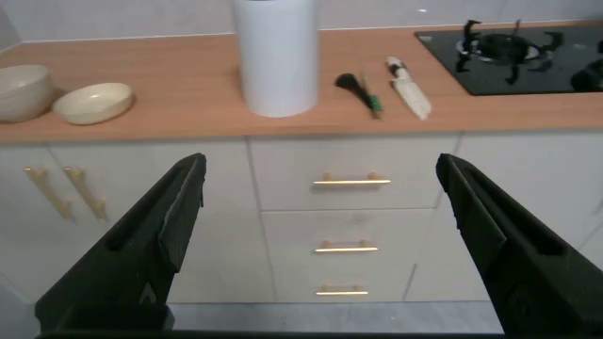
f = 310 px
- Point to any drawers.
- (344, 216)
